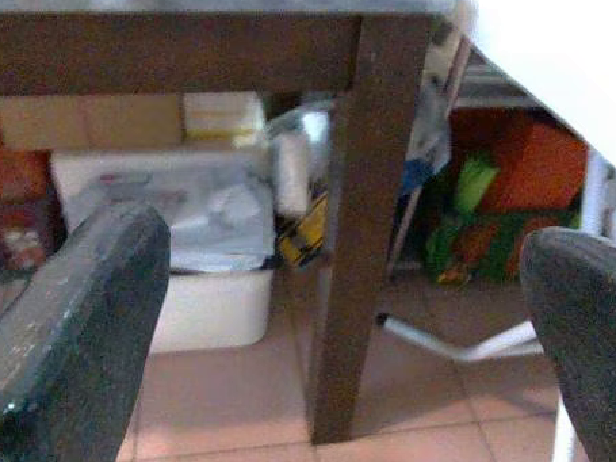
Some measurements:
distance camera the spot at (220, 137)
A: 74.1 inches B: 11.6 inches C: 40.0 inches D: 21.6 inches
C
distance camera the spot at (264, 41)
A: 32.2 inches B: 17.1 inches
B
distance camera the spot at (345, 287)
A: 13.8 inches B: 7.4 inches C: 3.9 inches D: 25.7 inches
D
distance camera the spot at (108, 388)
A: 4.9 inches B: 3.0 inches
B
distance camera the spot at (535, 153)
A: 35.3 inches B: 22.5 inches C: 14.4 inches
A
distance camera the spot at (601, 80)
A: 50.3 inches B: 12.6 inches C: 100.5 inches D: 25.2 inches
B
